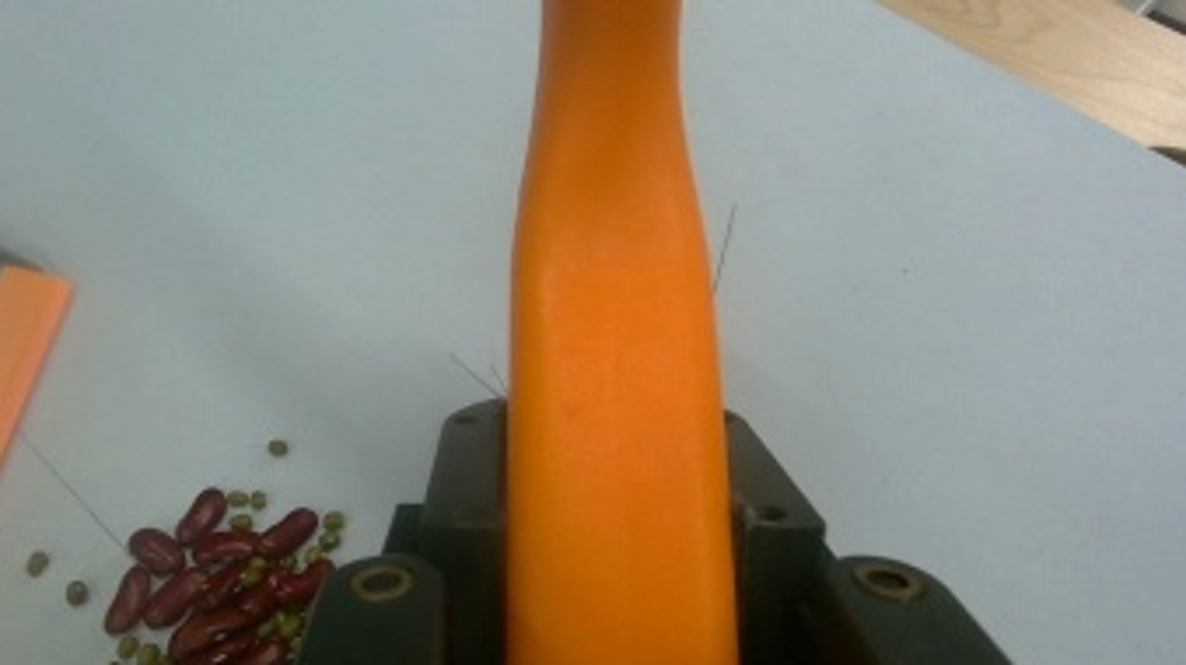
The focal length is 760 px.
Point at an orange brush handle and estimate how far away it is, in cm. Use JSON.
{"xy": [620, 610], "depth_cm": 7.3}
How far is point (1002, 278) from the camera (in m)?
0.22
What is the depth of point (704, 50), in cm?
25.6
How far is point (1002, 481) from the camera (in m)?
0.19
